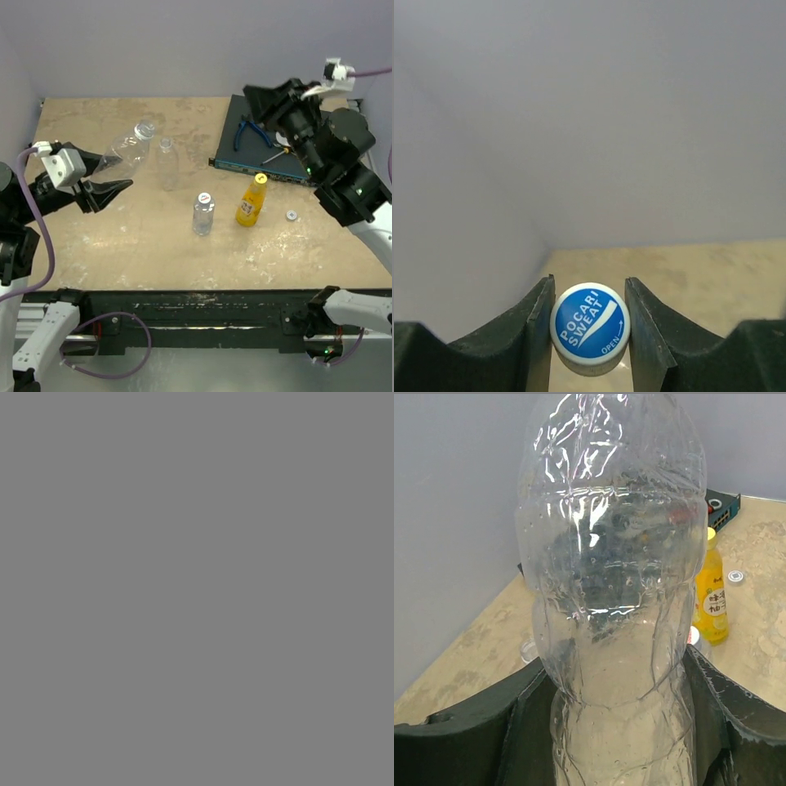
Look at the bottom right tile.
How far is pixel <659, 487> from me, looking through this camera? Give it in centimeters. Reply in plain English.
It's about 9.2 centimeters away.
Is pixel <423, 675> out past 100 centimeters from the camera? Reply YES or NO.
NO
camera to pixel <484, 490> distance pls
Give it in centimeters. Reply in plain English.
Roughly 76.6 centimeters.
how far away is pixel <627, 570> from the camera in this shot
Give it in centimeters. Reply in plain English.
Its depth is about 9.2 centimeters.
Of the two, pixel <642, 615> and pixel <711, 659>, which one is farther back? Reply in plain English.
Pixel <711, 659> lies farther out.
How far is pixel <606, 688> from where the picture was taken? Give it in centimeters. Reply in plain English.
Pixel <606, 688> sits about 10.0 centimeters away.
